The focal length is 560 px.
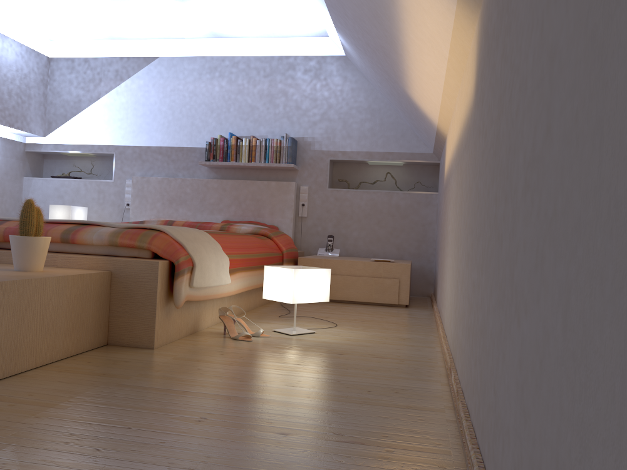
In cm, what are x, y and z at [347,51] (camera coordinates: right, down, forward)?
(30, -161, 486)

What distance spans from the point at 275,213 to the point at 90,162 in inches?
89.8

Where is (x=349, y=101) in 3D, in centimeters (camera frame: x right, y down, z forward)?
(33, -125, 518)

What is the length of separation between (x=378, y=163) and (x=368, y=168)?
0.23 metres

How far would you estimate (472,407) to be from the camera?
139 centimetres

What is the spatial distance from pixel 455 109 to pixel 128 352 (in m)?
2.02

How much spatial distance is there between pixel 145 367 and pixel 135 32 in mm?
4357

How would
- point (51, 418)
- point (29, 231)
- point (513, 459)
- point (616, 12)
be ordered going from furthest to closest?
point (29, 231)
point (51, 418)
point (513, 459)
point (616, 12)

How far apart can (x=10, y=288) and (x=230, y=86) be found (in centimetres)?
401

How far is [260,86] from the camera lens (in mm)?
5342

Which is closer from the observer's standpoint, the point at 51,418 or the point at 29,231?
the point at 51,418

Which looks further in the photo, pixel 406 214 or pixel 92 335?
pixel 406 214

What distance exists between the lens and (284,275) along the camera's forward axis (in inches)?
107

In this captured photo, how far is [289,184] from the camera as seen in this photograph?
5169 millimetres

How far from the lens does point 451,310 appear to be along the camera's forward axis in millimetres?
2406

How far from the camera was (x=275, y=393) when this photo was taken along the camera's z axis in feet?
5.63

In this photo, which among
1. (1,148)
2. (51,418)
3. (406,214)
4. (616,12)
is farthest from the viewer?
(1,148)

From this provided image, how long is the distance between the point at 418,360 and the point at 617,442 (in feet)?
6.38

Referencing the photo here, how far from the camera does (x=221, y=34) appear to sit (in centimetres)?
532

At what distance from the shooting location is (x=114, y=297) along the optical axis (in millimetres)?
2295

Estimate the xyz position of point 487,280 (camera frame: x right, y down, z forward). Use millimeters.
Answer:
(385, 101, 1227)

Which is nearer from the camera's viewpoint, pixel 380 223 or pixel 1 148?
pixel 380 223

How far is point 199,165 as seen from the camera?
5447 millimetres
